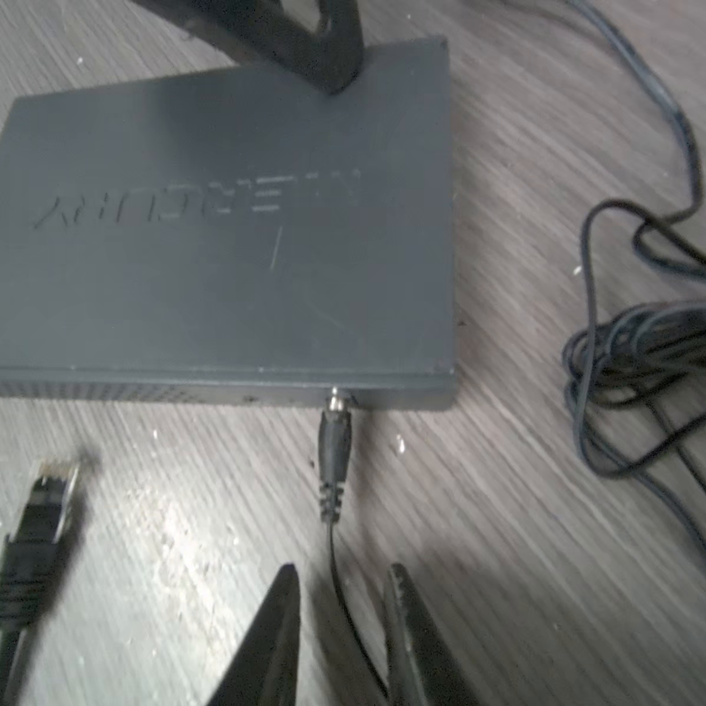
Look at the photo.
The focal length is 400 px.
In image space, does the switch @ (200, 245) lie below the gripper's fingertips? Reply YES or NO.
NO
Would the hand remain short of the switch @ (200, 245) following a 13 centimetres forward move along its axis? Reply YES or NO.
NO
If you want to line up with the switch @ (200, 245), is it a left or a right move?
left
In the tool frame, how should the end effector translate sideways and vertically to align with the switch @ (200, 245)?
4.1 centimetres left; 6.2 centimetres up
